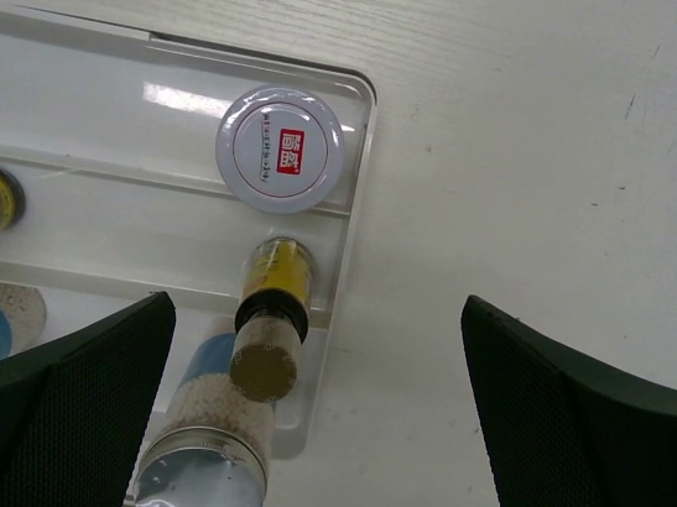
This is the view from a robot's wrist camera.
[request] If I'm looking through this camera, how far away is the spot at (524, 340)? Give it in centimeters. A rough figure will do.
[reply] 11 cm
[request] Not the pixel distance, the real one: how far is the spot at (524, 340) from the spot at (69, 307)? Give it in centimeters. A rough figure will do.
[reply] 33 cm
[request] What is the distance between the camera and the spot at (362, 40)? Give it in centimeters. A rough figure will do.
[reply] 31 cm
[request] The spot at (240, 486) and the spot at (433, 416): distance? Give it in centimeters. A rough figure will do.
[reply] 21 cm
[request] Estimate depth: the spot at (131, 450). Give it in centimeters. A rough figure will do.
[reply] 12 cm
[request] Can you tell if the spot at (296, 501) is more than 26 cm away from the camera? (yes/no)
[reply] yes
